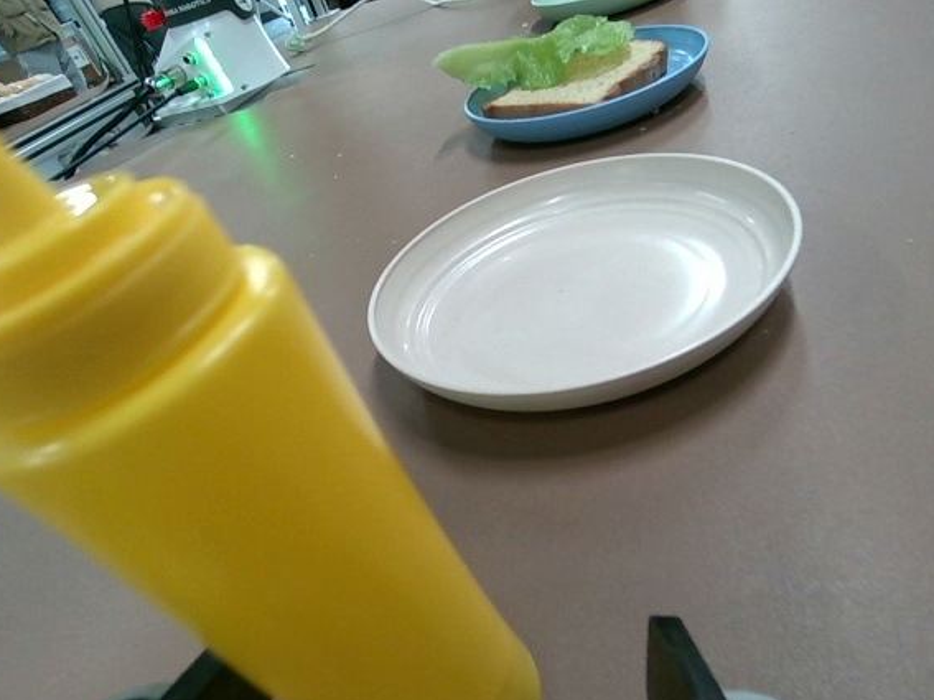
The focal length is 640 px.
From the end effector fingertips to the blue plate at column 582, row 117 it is 379 millimetres.
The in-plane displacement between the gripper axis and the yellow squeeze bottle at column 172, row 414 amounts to 28 millimetres left and 68 millimetres up.
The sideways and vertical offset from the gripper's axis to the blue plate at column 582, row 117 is 65 millimetres right and 219 millimetres up.
